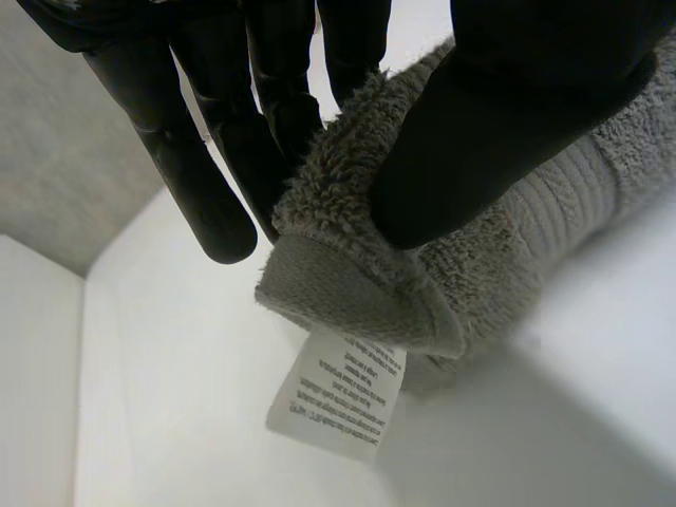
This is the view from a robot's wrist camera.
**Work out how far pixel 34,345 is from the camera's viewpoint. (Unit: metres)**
Approx. 0.437 metres

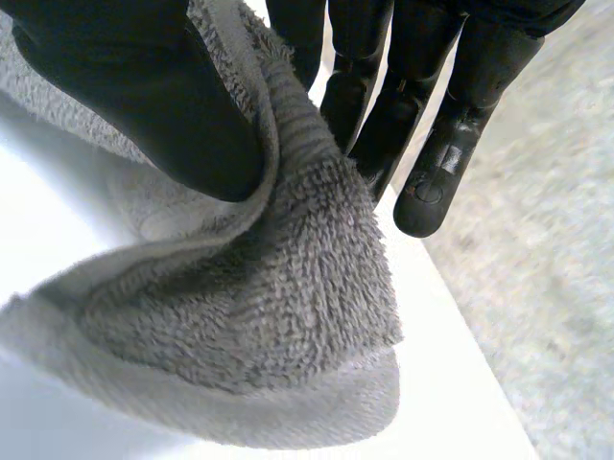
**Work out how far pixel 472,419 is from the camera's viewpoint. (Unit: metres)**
Approx. 0.519 metres

